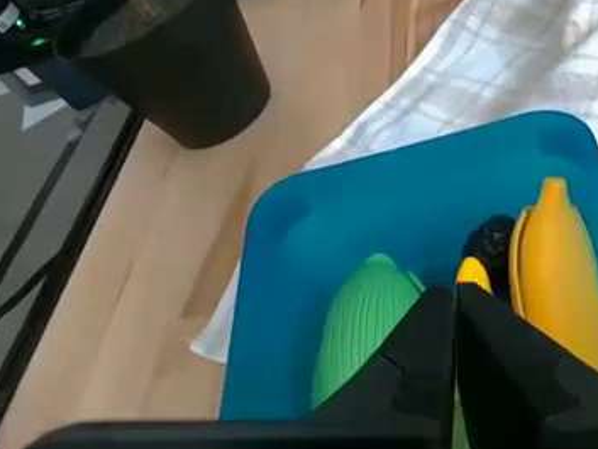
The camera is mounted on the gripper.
Operator: For the dark pot located at <177, 49> and point <380, 224>, how much farther from the camera is the first (m)? Tell me briefly.
Robot: Something like 0.12 meters.
Operator: Let me know how far beyond point <510, 149> point <195, 338> sits along the viewing direction. In m, please. Tell me briefly.
Robot: Looks like 0.12 meters.
Operator: the depth at point <424, 375> (m)? Answer in a sentence.
Robot: The camera is 0.07 meters from point <424, 375>.
Operator: distance camera point <532, 66>
In m, please. Tell me briefly.
Robot: Somewhere near 0.30 meters.
